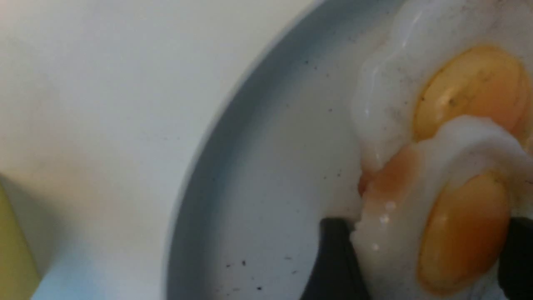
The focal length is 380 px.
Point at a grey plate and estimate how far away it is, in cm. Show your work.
Pixel: (275, 178)
Endpoints: (212, 134), (358, 164)
Apparent size = sqrt((358 - 212)**2 + (164 - 134)**2) = 149 px
Actual size ~ 4.4 cm
Depth = focal length * actual size / apparent size = 380 * 4.4 / 149 = 11.2 cm
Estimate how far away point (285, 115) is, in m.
0.108
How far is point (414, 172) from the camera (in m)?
0.101
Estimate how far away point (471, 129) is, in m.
0.104
